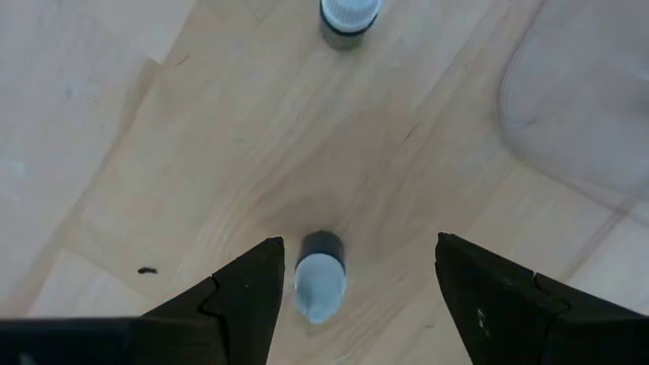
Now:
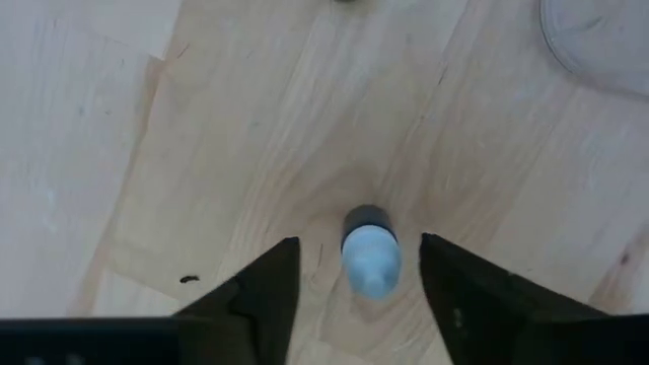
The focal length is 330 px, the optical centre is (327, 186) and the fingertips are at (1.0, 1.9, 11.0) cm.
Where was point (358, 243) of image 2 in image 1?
[310, 268]
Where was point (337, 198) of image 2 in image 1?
[301, 218]
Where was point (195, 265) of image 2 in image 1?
[155, 258]
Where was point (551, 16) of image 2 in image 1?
[507, 104]
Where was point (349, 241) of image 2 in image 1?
[303, 265]
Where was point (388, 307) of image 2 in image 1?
[326, 327]
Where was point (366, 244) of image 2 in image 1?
[316, 271]
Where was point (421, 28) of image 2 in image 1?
[401, 86]
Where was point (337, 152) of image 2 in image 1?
[308, 178]
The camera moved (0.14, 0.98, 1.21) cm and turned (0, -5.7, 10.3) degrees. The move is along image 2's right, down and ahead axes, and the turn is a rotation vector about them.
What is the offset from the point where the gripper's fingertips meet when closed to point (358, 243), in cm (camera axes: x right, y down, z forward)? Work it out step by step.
In image 1: (310, 268)
Lens distortion: small
With the camera's turn undone = (310, 268) rotated by (0, 5.7, -10.3) degrees = (358, 267)
Parallax in y = 267 - 243 = 24 px
Pixels from centre = 267 - 186 = 81 px
Depth = (focal length · move down - pixels from centre · move ahead) / parallax = (330 · 0.98 - 81 · 1.21) / 24 = (323.4 - 98.01) / 24 = 225.39 / 24 = 9.4 cm
Right of the camera = (x - centre x) · depth / focal length = (358 - 327) · 9.4 / 330 = 0.9 cm
Down from the camera = (y - centre y) · depth / focal length = (243 - 186) · 9.4 / 330 = 1.6 cm
Offset = (right, down, depth) - fingertips = (0.9, 1.6, 9.4) - (1.0, 1.9, 11.0) = (-0.1, -0.3, -1.6) cm
Would the fingertips close on that exact spot? yes
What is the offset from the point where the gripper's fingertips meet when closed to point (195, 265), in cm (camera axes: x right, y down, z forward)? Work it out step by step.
In image 1: (155, 258)
Lens distortion: small
With the camera's turn undone = (155, 258) rotated by (0, 5.7, -10.3) degrees = (209, 280)
Parallax in y = 280 - 265 = 15 px
Pixels from centre = 280 - 186 = 94 px
Depth = (focal length · move down - pixels from centre · move ahead) / parallax = (330 · 0.98 - 94 · 1.21) / 15 = (323.4 - 113.74) / 15 = 209.66 / 15 = 14.0 cm
Right of the camera = (x - centre x) · depth / focal length = (195 - 327) · 14.0 / 330 = -5.6 cm
Down from the camera = (y - centre y) · depth / focal length = (265 - 186) · 14.0 / 330 = 3.4 cm
Offset = (right, down, depth) - fingertips = (-5.6, 3.4, 14.0) - (1.0, 1.9, 11.0) = (-6.6, 1.5, 3.0) cm
Would the fingertips close on that exact spot? no
